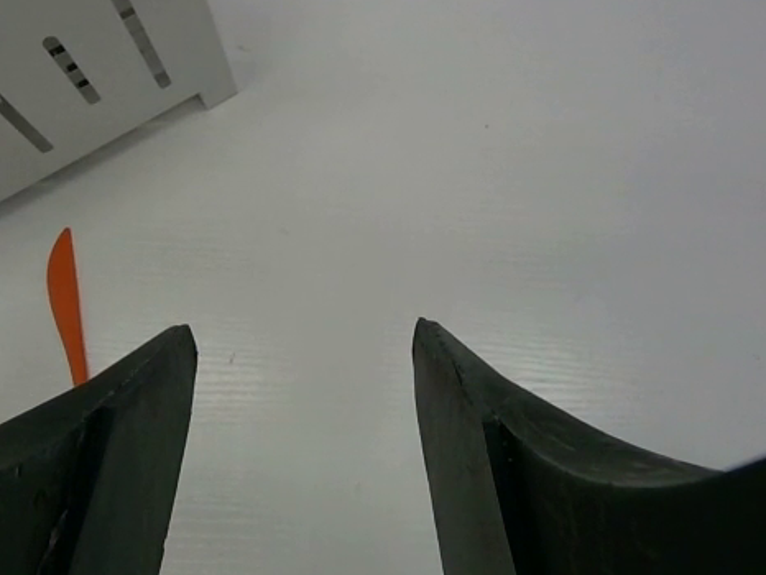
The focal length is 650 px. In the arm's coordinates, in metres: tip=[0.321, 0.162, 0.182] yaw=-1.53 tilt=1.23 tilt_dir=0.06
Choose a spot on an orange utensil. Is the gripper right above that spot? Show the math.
Orange utensil: pixel (64, 296)
Where the gripper would land: (340, 416)
Gap right in the picture ≈ -0.133 m
Gap up in the picture ≈ 0.058 m
Picture right, in the arm's axes = (cos(yaw), sin(yaw)) = (cos(-1.53), sin(-1.53)) = (0.041, -0.999)
Picture up, in the arm's axes = (-sin(yaw), cos(yaw)) = (0.999, 0.041)
Move = gap right × picture right + gap up × picture up = -0.133 × (0.041, -0.999) + 0.058 × (0.999, 0.041) = (0.052, 0.135) m
Goal = tip + move = (0.321, 0.162) + (0.052, 0.135) = (0.373, 0.297) m
Length of the move = √(0.052² + 0.135²) = 0.145 m
Lined up (within 0.02 m)? 0.145 ≥ 0.02, so no
